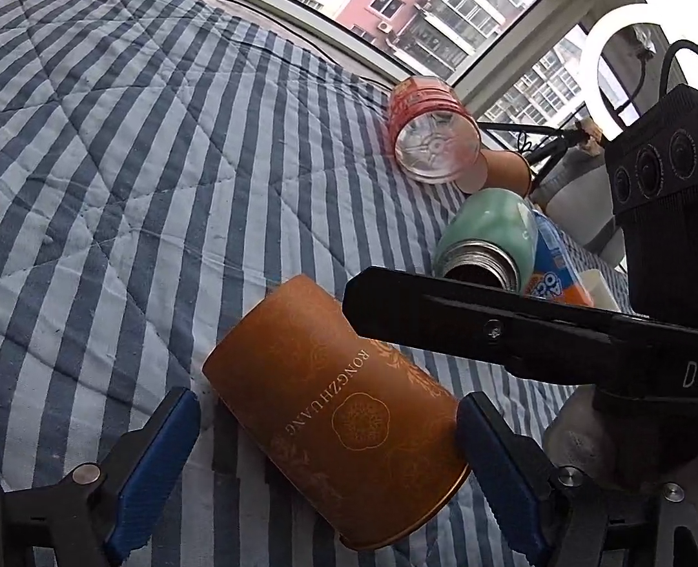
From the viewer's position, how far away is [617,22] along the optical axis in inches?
15.34

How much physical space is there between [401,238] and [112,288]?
211 millimetres

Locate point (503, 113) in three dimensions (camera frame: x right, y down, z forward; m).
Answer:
(0.280, -0.304, 0.631)

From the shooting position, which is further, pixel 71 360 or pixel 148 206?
pixel 148 206

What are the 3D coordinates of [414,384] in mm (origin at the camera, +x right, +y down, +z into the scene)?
(21, 32, 122)

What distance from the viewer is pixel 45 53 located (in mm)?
170

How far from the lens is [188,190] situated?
0.632 ft

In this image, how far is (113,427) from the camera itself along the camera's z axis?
0.114 metres

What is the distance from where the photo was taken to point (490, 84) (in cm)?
56.5

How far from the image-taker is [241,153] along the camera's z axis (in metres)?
0.237

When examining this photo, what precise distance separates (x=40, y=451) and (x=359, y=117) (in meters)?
0.372

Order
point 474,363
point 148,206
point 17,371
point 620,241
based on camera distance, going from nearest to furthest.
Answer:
point 17,371 < point 148,206 < point 474,363 < point 620,241

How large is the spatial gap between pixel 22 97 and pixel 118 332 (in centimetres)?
15.4

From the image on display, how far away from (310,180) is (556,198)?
0.589 metres

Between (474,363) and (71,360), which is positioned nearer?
(71,360)

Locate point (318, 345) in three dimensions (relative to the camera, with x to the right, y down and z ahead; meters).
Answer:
(-0.010, 0.019, 0.122)

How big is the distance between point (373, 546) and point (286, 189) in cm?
20.5

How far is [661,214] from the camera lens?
4.69 inches

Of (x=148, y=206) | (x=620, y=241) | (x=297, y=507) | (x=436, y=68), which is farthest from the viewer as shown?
(x=620, y=241)

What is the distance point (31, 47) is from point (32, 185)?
13.5cm

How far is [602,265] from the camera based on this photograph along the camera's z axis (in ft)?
2.343

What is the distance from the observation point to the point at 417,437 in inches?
4.36

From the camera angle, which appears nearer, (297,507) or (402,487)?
(402,487)
